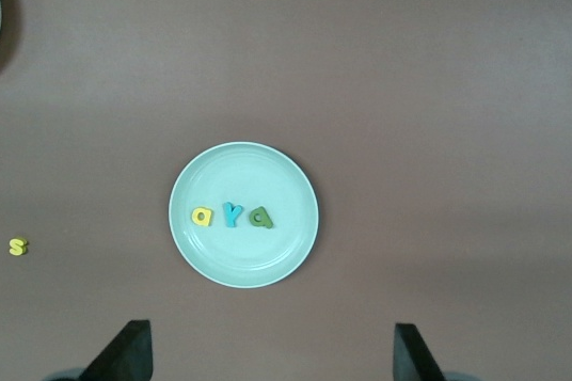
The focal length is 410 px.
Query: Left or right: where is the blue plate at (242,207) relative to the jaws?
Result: left
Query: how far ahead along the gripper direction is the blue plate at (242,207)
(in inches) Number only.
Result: 15.7
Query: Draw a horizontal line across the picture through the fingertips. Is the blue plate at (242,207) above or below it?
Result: above
